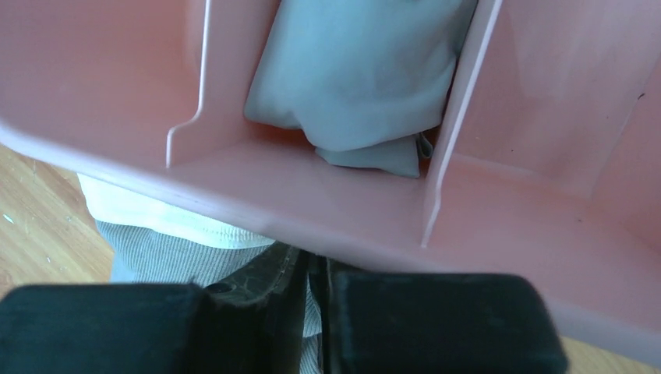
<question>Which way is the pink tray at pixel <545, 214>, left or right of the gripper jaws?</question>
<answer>Right</answer>
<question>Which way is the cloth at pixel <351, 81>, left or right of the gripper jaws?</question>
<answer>Right</answer>
